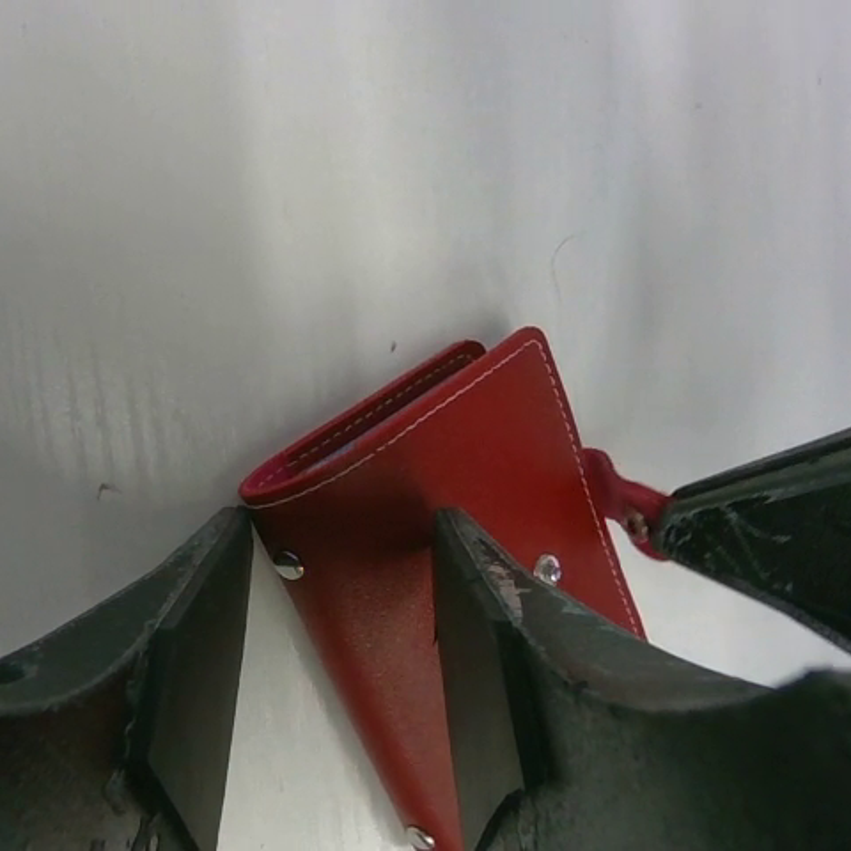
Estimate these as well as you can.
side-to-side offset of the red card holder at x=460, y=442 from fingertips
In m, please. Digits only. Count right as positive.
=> 0.025
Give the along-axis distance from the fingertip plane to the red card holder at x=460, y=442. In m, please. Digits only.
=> 0.018
